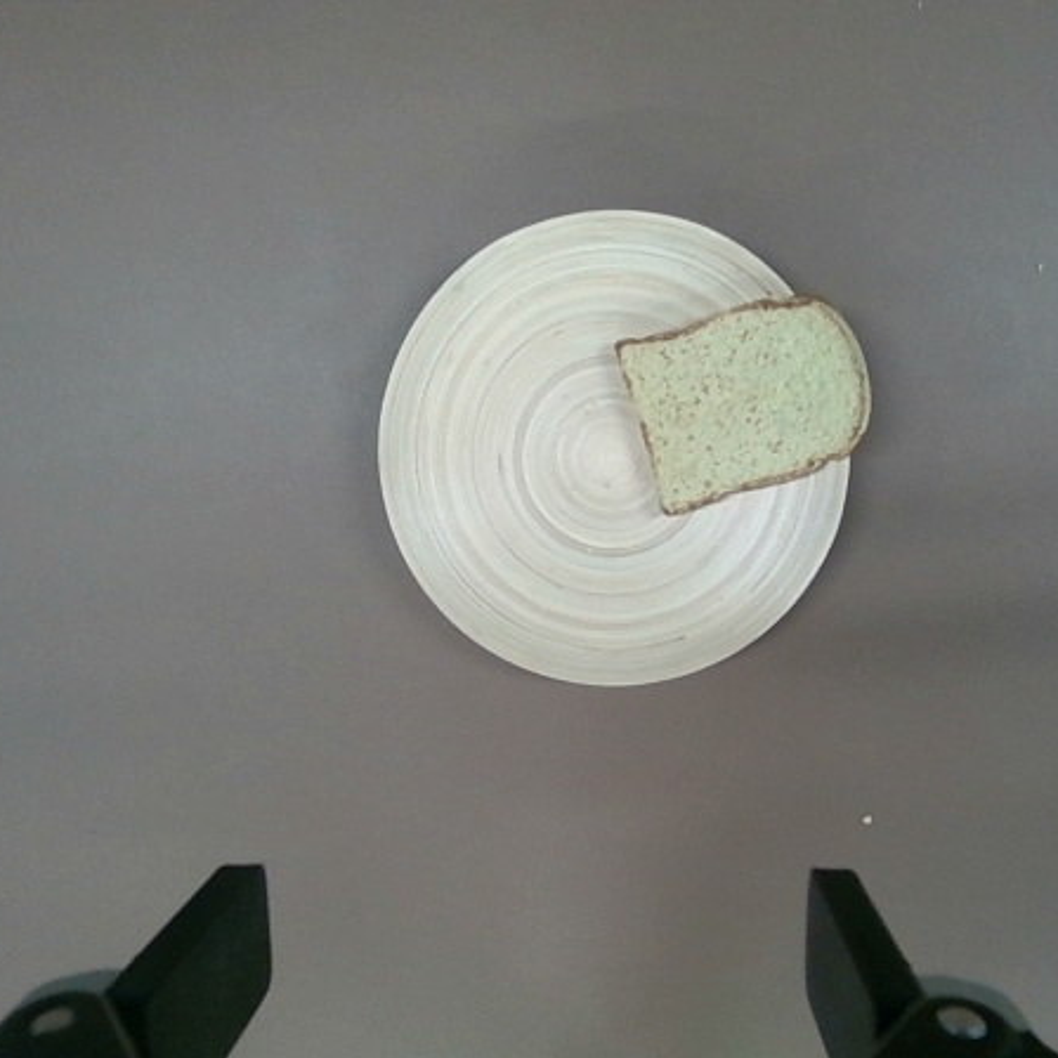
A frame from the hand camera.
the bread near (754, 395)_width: 0.14 m
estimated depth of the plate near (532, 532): 0.62 m
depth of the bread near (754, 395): 0.56 m
